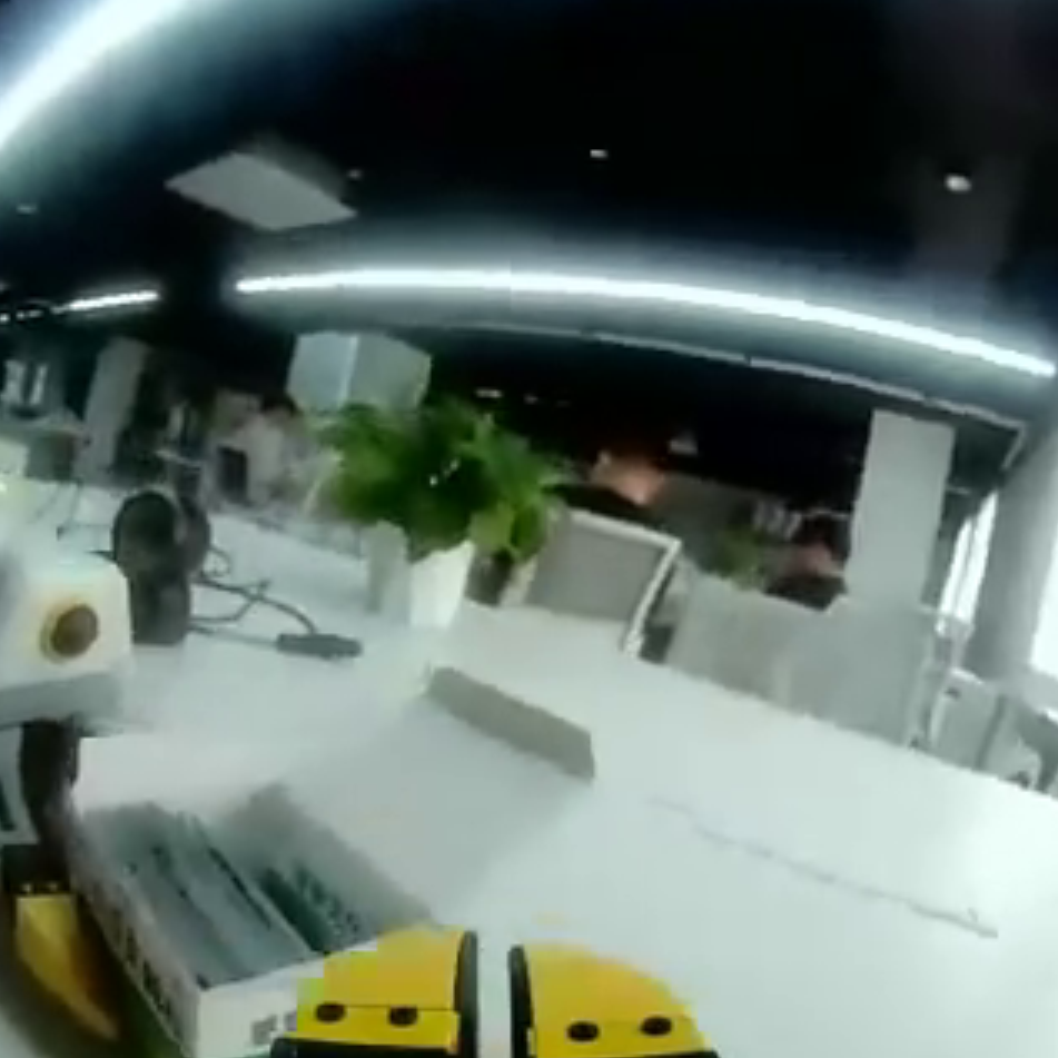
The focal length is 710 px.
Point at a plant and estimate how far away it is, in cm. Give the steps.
Position in the image: (442, 475)
Endpoints: (332, 480), (555, 480)
Size in pixels = 555 - 332 = 223 px
Real size ≈ 30.1 cm
Depth = focal length · real size / size in pixels = 710 · 30.1 / 223 = 95.8 cm
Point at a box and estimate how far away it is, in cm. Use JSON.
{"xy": [368, 842], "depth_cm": 20.7}
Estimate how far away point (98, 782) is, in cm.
18.5
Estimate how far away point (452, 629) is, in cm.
102.0
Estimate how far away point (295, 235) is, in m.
3.731
